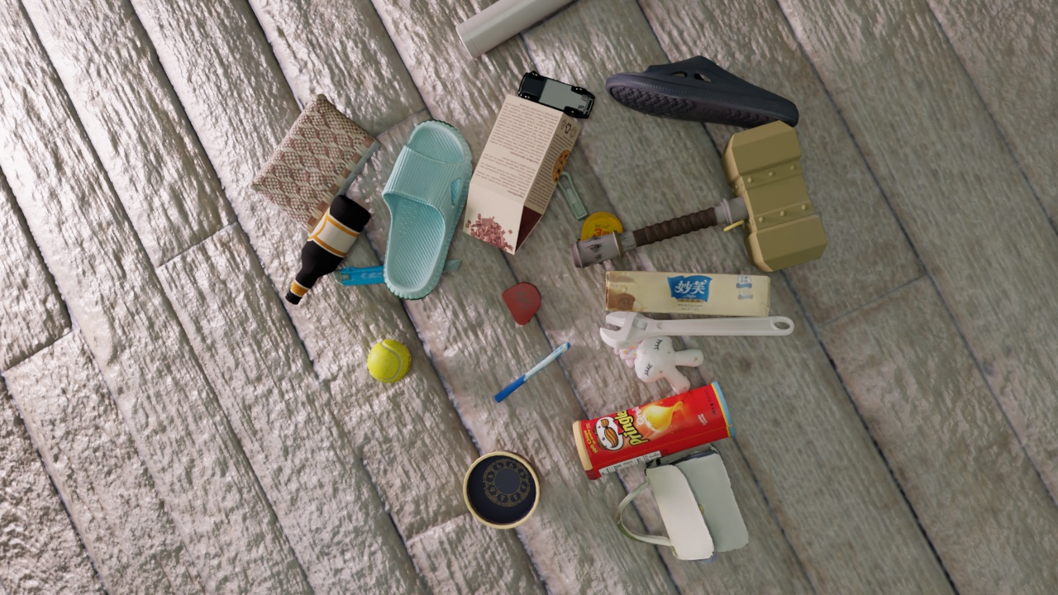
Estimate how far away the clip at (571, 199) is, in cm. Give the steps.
Edge pixels: (561, 173), (583, 219)
Real span ≈ 7.6 cm
Span in pixels = √((583 - 561)² + (219 - 173)²) = 51 px
Focal length ≈ 760 px
Distance = focal length × real span / span in pixels = 760 × 7.6 / 51 = 113.3 cm
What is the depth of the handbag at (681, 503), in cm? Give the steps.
Edge pixels: (617, 527), (732, 487)
Real span ≈ 17.3 cm
Span in pixels = √((732 - 617)² + (527 - 487)²) = 122 px
Distance = focal length × real span / span in pixels = 760 × 17.3 / 122 = 107.8 cm
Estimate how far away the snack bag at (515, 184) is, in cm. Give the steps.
Edge pixels: (547, 106), (487, 243)
Real span ≈ 21.6 cm
Span in pixels = √((547 - 487)² + (243 - 106)²) = 150 px
Distance = focal length × real span / span in pixels = 760 × 21.6 / 150 = 109.4 cm
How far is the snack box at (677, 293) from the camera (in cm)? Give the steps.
Edge pixels: (605, 291), (770, 296)
Real span ≈ 22.4 cm
Span in pixels = √((770 - 605)² + (296 - 291)²) = 165 px
Distance = focal length × real span / span in pixels = 760 × 22.4 / 165 = 103.2 cm
